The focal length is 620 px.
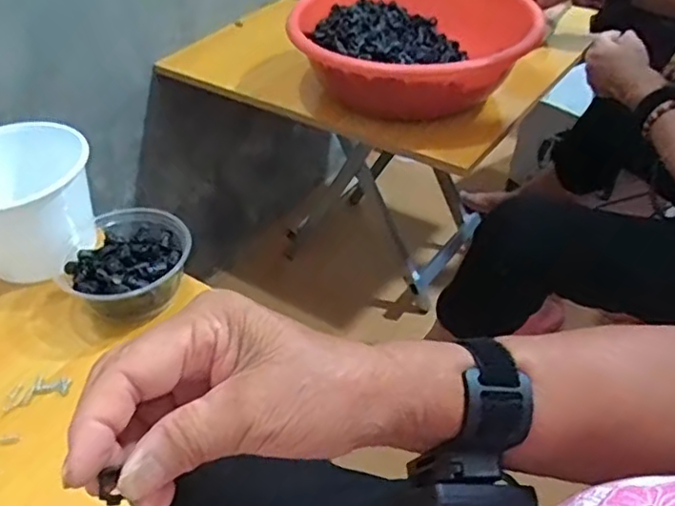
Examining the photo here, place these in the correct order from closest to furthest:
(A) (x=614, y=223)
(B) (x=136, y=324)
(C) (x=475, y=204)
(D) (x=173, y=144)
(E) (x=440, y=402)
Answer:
(E) (x=440, y=402) → (B) (x=136, y=324) → (A) (x=614, y=223) → (D) (x=173, y=144) → (C) (x=475, y=204)

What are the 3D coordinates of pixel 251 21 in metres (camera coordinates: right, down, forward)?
(-0.174, -0.458, 1.272)

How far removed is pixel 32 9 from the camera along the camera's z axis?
881 mm

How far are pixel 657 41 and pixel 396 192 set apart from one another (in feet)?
1.90

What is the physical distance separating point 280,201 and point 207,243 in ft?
0.60

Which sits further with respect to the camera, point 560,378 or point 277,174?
point 277,174

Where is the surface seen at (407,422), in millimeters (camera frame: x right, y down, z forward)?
(30, 73, 260)

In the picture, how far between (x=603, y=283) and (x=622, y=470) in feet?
1.94

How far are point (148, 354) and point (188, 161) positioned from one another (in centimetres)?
102.0

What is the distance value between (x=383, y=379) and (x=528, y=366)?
0.261 ft

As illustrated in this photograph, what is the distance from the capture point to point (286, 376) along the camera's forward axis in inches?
9.25

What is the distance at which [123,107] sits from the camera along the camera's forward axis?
1044 mm

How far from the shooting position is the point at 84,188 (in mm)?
673

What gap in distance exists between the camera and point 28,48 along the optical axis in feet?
2.88

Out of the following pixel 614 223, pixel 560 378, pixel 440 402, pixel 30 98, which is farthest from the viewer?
pixel 30 98

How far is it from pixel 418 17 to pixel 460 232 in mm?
516

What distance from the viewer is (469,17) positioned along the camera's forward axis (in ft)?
3.30

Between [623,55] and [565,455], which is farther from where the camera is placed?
[623,55]

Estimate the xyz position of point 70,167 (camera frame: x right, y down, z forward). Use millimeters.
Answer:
(-278, -88, 639)

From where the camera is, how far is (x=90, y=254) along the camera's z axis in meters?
0.62

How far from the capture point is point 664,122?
0.77m

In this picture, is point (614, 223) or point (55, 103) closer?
point (614, 223)

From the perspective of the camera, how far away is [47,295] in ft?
2.00
